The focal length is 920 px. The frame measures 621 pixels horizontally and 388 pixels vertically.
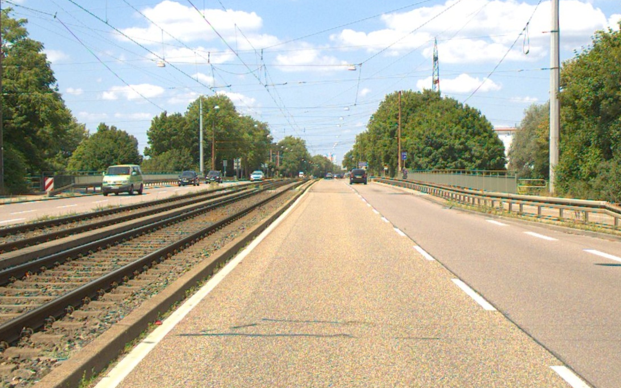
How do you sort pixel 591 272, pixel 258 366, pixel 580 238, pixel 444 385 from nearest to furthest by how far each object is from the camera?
pixel 444 385
pixel 258 366
pixel 591 272
pixel 580 238

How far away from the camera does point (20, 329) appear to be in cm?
832

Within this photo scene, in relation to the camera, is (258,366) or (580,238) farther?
(580,238)

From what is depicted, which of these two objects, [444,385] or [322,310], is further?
[322,310]

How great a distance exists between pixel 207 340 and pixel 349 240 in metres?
11.6

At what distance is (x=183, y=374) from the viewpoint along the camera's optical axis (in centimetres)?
678

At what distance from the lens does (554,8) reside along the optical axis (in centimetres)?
4220

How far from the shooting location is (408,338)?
8300mm

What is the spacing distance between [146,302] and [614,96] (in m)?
27.4

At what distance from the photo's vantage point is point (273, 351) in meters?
7.64

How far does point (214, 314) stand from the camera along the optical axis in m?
9.56

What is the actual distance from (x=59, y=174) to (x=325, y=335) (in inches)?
2455

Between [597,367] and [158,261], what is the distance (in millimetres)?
8782

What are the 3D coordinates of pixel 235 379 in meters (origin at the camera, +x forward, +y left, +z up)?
(6.61, 0.53, -1.26)

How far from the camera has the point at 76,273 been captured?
13268 mm

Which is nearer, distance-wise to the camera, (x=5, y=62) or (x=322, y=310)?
(x=322, y=310)

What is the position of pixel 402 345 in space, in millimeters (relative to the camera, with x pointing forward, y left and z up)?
(7880, -793, -1236)

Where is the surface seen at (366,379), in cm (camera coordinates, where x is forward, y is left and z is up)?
(674, -41, -129)

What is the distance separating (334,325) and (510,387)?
276 centimetres

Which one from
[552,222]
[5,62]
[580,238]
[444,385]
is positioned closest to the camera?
[444,385]

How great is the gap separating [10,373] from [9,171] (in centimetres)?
5406

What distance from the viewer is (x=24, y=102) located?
60.3 m

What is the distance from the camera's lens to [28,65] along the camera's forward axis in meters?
62.2
